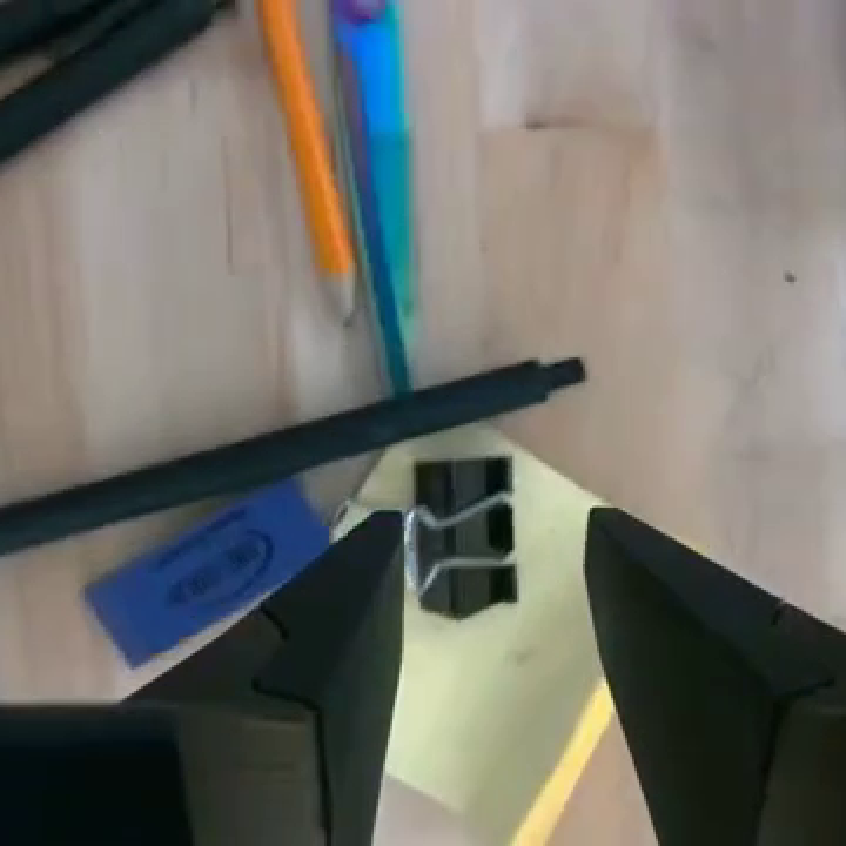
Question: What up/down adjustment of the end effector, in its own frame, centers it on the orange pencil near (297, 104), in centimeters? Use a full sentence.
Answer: The up/down move of the end effector in its own frame that lines it up with the orange pencil near (297, 104) is 6.2cm up.

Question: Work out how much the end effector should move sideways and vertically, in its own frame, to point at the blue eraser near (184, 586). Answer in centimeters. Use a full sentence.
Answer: To line the gripper up with the blue eraser near (184, 586) in its own frame, it should move 6.3cm left and 3.1cm down.

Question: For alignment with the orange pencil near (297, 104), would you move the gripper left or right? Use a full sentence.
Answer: In this image, the orange pencil near (297, 104) sits on the gripper's left.

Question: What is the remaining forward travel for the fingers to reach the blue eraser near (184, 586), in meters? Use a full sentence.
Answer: The forward distance from the fingertips along the tool axis to the blue eraser near (184, 586) is 0.039m.

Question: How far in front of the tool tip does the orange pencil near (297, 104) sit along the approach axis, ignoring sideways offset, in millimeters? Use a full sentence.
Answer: Depth-wise, along the approach, the orange pencil near (297, 104) lies in front of the fingers by 78mm.

